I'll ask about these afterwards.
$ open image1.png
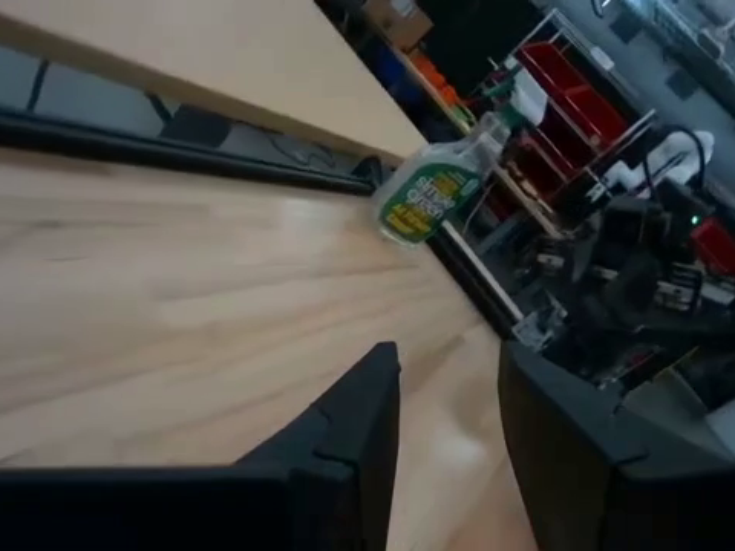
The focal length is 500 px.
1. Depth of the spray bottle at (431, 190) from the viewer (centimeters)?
around 65.7 cm
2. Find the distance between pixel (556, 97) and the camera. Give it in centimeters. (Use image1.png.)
around 343.6 cm
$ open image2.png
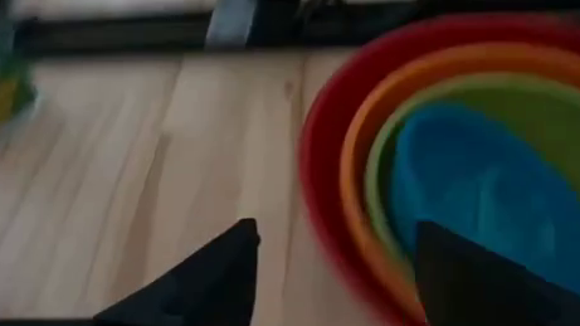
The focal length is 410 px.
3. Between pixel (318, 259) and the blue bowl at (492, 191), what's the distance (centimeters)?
around 13.7 cm
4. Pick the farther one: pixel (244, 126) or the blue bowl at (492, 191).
pixel (244, 126)
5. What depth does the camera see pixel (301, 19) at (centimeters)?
around 45.8 cm
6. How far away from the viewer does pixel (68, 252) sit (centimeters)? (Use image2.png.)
around 35.0 cm
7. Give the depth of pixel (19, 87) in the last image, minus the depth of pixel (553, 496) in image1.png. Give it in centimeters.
34.9 cm
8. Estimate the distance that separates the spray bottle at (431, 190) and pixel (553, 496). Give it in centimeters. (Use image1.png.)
around 60.4 cm
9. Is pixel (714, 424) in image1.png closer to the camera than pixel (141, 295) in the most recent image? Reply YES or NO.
NO
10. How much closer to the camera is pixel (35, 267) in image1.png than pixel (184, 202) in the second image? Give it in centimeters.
5.5 cm
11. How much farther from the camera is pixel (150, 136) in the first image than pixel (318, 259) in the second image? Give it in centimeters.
13.1 cm
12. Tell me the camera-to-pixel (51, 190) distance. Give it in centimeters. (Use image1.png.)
around 35.6 cm
